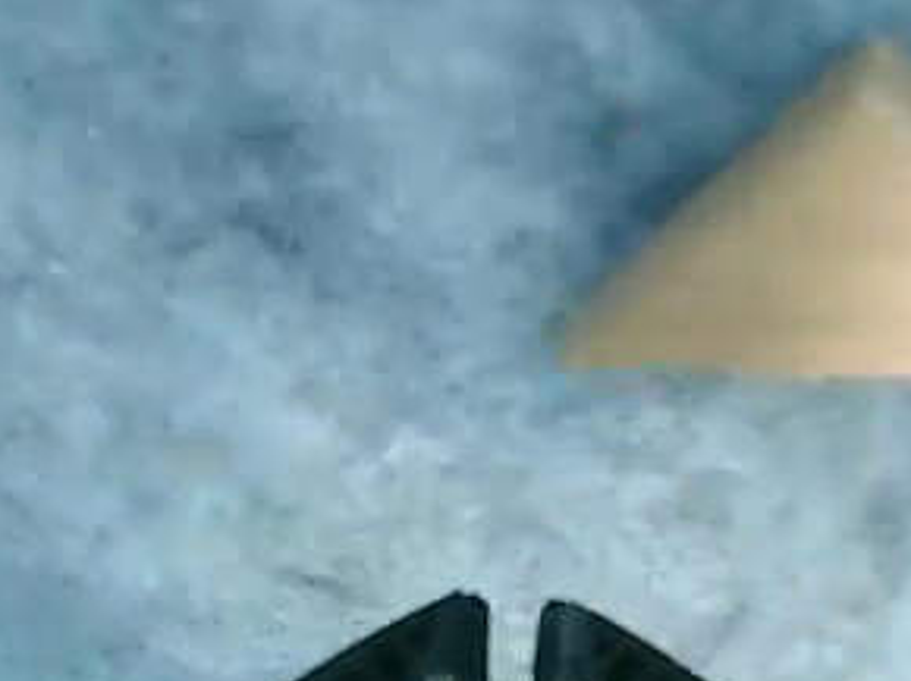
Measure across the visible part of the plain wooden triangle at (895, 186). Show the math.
Actual size ≈ 2.4 cm
Edge pixels: (889, 378), (900, 49)
Apparent size = sqrt((900 - 889)^2 + (378 - 49)^2) = 329 px
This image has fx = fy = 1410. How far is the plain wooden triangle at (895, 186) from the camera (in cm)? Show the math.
Distance from the camera = focal length * actual size / apparent size = 1410 * 2.4 / 329 = 10.3 cm
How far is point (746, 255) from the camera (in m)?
0.103
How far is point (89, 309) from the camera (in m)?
0.129
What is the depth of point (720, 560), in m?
0.134
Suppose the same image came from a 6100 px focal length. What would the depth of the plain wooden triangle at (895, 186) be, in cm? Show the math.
Distance from the camera = focal length * actual size / apparent size = 6100 * 2.4 / 329 = 44.5 cm
